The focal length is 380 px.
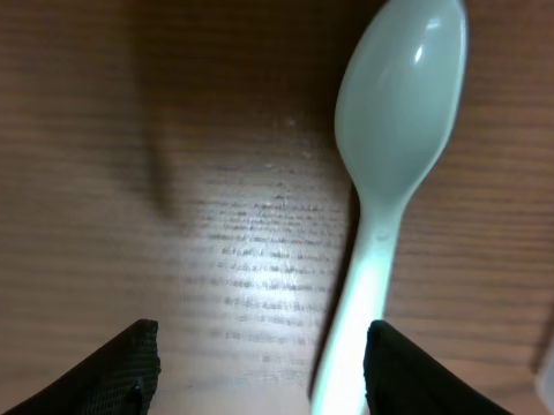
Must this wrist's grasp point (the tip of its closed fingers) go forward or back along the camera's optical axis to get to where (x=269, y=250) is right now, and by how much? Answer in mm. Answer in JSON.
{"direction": "forward", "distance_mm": 32}

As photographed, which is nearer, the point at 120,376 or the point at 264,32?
the point at 120,376

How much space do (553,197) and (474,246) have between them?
0.028 metres

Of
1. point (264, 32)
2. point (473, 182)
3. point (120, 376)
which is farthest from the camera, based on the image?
point (473, 182)

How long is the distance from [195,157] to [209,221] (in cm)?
2.2

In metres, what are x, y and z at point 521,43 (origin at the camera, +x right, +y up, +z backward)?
(0.067, 0.045, -0.106)

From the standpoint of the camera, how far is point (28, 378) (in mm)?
144

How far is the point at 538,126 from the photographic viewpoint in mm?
116

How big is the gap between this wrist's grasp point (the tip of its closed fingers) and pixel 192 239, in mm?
43

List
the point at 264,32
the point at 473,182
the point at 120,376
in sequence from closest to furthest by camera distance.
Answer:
the point at 120,376 → the point at 264,32 → the point at 473,182

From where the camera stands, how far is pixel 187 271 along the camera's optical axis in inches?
5.06

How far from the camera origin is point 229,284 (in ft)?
0.433

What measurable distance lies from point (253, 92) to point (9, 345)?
132mm

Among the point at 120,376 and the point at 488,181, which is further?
the point at 488,181

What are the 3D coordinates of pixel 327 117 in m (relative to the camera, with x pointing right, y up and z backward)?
(0.014, 0.026, -0.110)

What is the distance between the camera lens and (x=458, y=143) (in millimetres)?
116

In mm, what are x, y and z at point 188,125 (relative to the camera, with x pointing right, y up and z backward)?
(-26, 24, -108)

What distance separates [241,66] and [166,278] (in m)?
0.075

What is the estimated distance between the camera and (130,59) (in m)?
0.100

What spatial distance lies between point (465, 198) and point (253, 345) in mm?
92

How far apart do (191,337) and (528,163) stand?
0.129m

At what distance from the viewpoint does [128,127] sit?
0.352 feet

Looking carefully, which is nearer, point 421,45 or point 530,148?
point 421,45

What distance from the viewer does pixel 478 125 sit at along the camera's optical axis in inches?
4.50

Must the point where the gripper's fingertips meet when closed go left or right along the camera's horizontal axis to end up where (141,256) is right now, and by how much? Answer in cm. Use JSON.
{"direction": "left", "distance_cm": 4.0}

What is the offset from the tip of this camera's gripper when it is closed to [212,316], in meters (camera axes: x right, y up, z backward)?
(-0.017, -0.007, -0.042)

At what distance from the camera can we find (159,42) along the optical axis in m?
0.099
